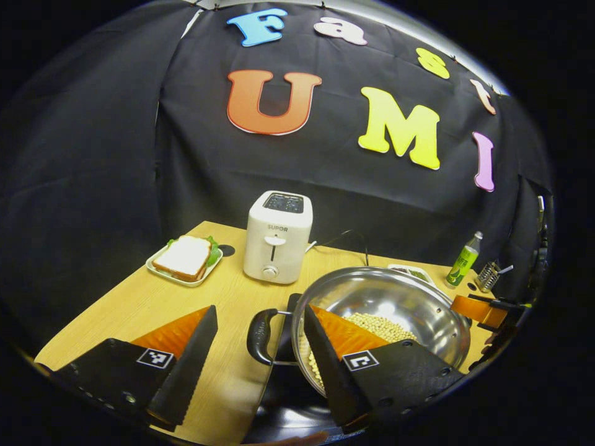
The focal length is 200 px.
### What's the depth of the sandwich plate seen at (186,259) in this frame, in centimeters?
32.9 centimeters

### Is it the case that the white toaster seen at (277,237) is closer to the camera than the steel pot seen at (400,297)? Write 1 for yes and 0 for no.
0

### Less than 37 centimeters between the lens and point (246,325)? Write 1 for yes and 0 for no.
1

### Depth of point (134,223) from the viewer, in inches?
19.1 inches

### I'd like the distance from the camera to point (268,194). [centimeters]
47.0 centimeters

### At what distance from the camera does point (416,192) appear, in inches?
24.8 inches

